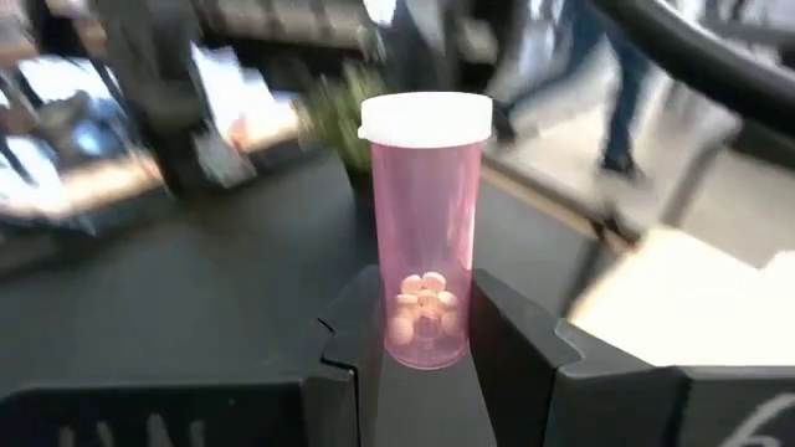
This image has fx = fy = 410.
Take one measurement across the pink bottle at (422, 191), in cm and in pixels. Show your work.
True size ≈ 6.4 cm
Opposite edges: (414, 367), (427, 92)
Apparent size = √((427 - 414)² + (367 - 92)²) = 275 px
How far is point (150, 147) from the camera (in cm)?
48.9
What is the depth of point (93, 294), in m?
0.426
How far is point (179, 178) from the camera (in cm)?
52.6
